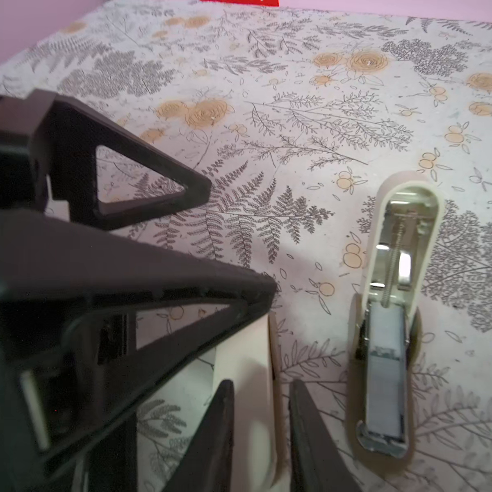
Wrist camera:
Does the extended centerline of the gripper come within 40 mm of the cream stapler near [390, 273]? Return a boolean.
false
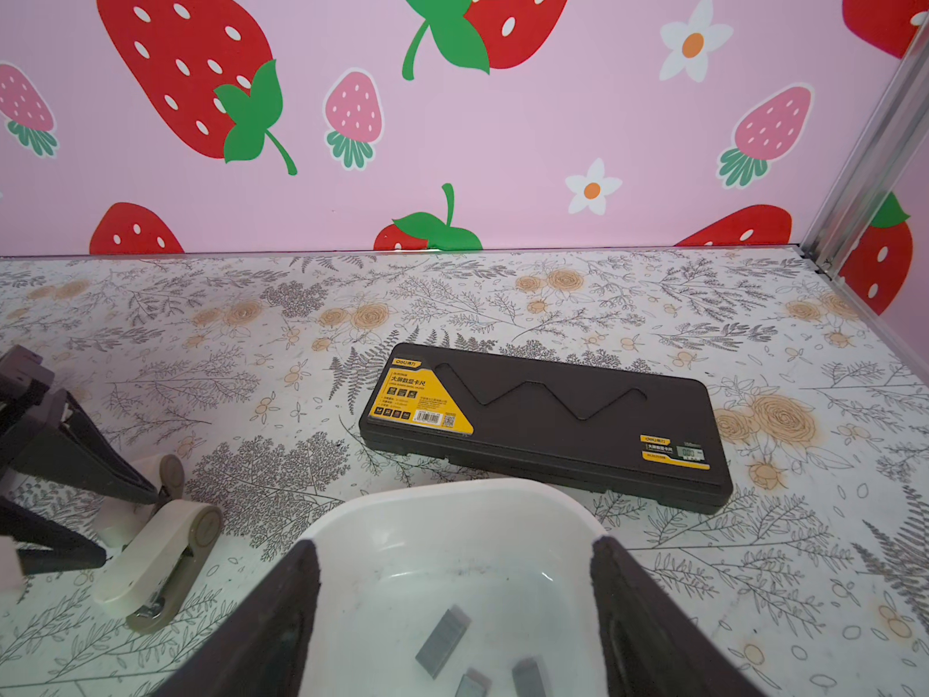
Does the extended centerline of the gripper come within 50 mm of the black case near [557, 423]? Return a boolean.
false
